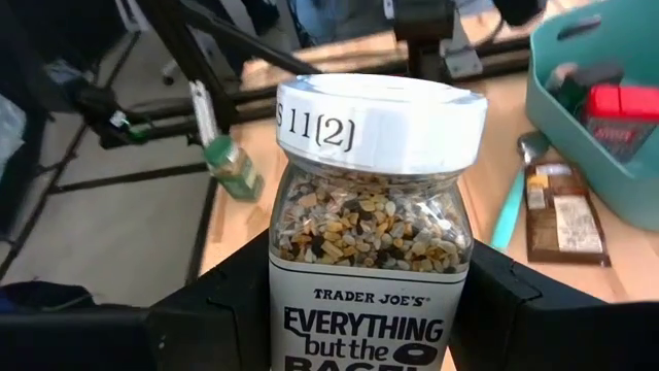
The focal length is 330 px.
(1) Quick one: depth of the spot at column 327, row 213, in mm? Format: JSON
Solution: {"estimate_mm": 68}
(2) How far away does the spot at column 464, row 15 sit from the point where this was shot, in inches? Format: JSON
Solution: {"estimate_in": 25.8}
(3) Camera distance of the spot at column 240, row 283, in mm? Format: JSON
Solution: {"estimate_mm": 66}
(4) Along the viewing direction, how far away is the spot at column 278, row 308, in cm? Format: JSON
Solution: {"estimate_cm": 7.5}
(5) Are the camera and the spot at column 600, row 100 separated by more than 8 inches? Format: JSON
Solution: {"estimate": true}
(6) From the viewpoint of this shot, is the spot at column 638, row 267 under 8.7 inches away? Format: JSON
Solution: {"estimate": false}
